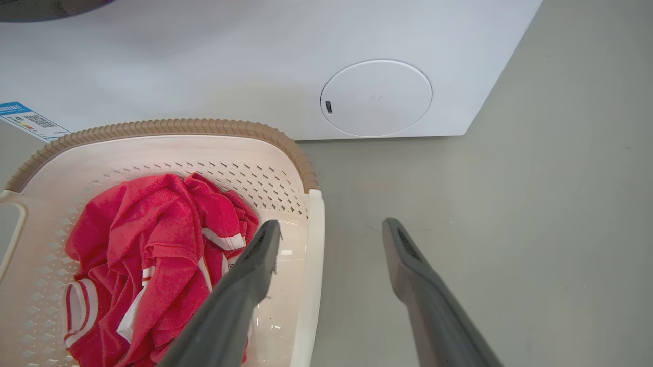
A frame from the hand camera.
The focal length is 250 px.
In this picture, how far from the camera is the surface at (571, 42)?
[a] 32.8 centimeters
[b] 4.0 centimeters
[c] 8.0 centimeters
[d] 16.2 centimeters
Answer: [a]
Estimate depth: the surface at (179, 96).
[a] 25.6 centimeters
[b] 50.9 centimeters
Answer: [a]
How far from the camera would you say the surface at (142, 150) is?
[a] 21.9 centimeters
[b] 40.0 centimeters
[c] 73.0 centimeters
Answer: [a]
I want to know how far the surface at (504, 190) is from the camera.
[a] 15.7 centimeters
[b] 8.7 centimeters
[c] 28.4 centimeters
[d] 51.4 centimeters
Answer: [c]
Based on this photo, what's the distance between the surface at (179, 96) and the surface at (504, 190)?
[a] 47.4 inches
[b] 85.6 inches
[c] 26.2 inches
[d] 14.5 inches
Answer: [d]
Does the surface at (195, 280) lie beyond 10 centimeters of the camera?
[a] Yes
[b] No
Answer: [a]
